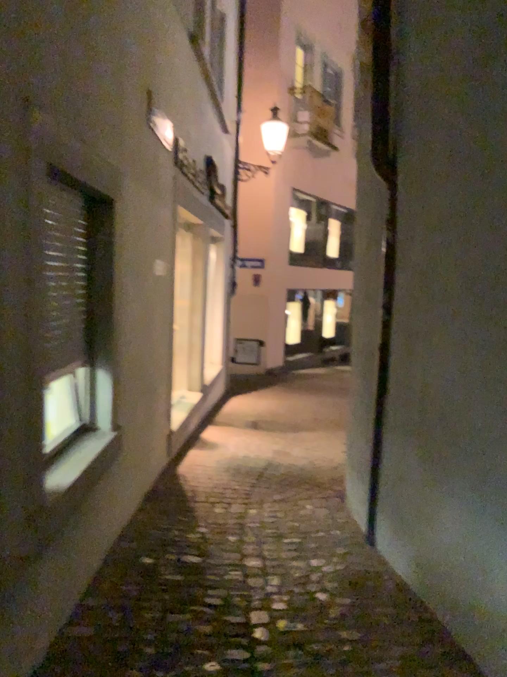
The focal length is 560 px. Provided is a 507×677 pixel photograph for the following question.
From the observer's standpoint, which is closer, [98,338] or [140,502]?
[98,338]

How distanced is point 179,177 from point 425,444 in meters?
3.38

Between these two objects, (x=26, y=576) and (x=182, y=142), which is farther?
(x=182, y=142)

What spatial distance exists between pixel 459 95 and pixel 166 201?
9.21ft

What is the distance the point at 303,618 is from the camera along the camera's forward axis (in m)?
2.37

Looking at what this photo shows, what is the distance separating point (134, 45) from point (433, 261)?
2171 millimetres

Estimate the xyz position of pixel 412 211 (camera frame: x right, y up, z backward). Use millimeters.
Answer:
(736, 550, -2602)

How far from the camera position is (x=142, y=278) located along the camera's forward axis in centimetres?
367

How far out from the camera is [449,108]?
217 centimetres

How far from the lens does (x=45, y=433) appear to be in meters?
2.59

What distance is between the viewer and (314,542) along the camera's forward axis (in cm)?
317

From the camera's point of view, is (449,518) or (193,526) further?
(193,526)

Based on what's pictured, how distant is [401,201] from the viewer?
2.73 meters

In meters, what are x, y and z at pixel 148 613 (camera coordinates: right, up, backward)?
(-0.44, -1.18, -2.35)

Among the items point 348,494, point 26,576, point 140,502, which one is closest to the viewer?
point 26,576

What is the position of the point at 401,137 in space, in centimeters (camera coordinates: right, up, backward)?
(71, 92, -269)

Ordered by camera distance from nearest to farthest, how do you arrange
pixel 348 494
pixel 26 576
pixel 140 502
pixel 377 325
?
pixel 26 576 < pixel 377 325 < pixel 348 494 < pixel 140 502

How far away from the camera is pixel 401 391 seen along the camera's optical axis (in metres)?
2.74

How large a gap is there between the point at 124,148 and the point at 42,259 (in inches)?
44.4

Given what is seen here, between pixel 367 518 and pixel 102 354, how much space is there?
1.70 metres

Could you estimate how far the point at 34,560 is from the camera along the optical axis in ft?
6.23

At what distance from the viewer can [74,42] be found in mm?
2154

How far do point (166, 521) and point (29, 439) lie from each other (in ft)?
5.87
